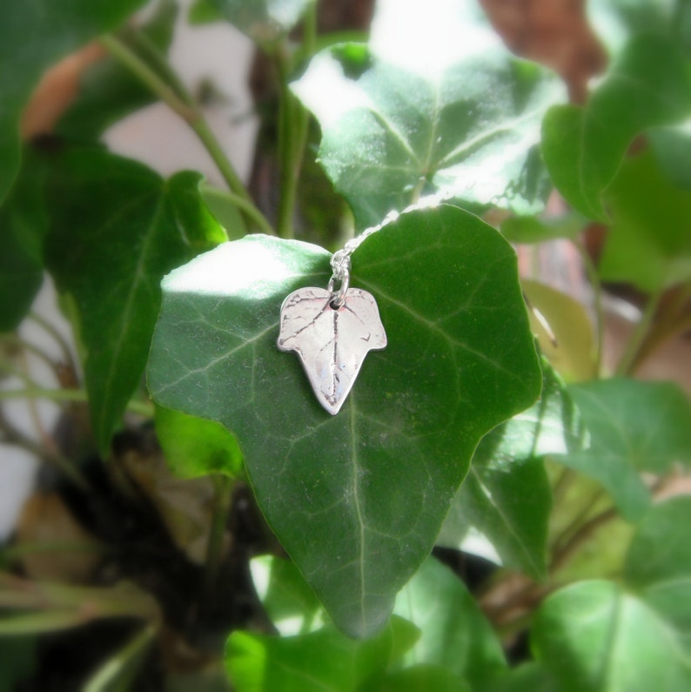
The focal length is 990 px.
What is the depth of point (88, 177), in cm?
18.1
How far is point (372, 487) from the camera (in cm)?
13.8
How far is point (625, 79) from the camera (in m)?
0.178
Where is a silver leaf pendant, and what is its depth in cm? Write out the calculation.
Position in the image: (331, 338)
Endpoints: (325, 290), (338, 412)
Apparent size = √((338 - 325)² + (412 - 290)²) = 123 px
Physical size ≈ 1.8 cm
Distance = focal length · physical size / apparent size = 990 · 1.8 / 123 = 14.5 cm
